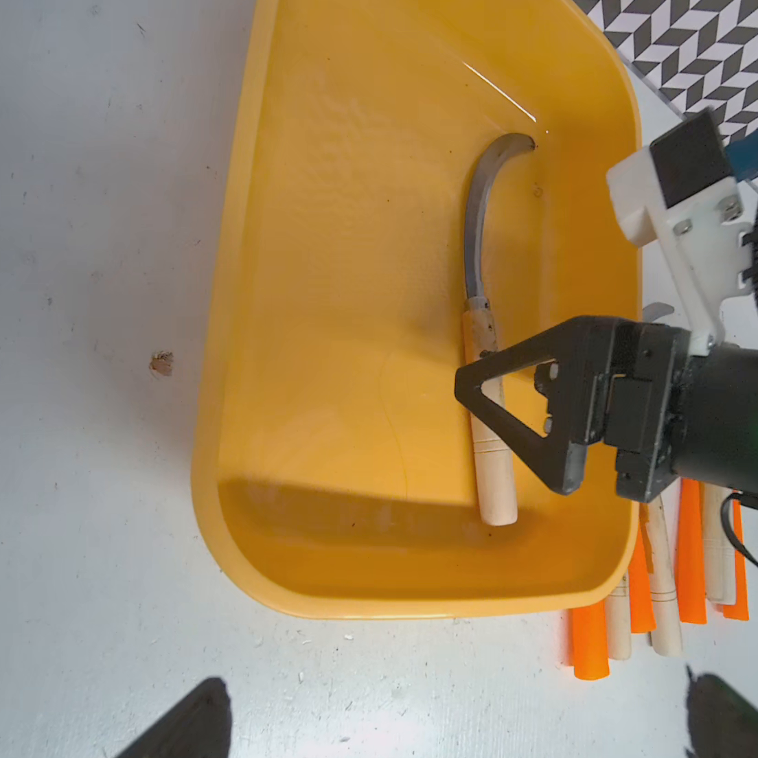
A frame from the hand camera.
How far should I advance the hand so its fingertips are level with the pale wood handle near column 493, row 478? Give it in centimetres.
Roughly 17.3 centimetres ahead of the tips.

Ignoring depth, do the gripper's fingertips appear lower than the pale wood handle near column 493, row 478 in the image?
Yes.

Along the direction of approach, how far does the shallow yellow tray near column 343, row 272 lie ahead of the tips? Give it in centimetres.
The shallow yellow tray near column 343, row 272: 21.3 centimetres.

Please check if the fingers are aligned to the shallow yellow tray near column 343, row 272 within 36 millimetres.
No.

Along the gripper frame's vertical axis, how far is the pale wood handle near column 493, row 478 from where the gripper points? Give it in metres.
The gripper's vertical error to the pale wood handle near column 493, row 478, expressed in its own frame, is 0.070 metres down.

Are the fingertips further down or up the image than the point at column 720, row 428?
In the image, the fingertips appear further down.

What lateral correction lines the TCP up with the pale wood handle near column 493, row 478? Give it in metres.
For the pale wood handle near column 493, row 478: 0.044 metres right.

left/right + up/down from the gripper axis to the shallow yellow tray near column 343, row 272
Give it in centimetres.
In the end effector's frame, pointing the fingers straight at the shallow yellow tray near column 343, row 272 calls for a shift of 4.5 centimetres left and 3.7 centimetres up.

